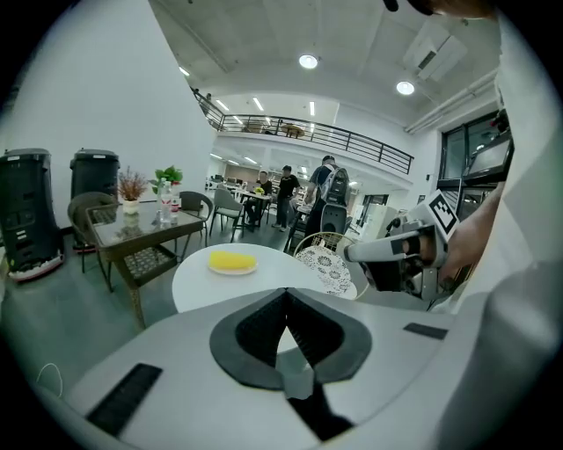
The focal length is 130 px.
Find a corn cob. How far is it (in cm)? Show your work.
Location: (233, 261)
Edges: (208, 260), (255, 260)
Size in the image = 255 - 208 = 47 px
Physical size: about 15.8 cm
Depth = focal length * physical size / size in the image = 130 * 15.8 / 47 = 43.7 cm
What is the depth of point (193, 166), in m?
2.589
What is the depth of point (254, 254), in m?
0.572
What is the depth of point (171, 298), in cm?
85.9
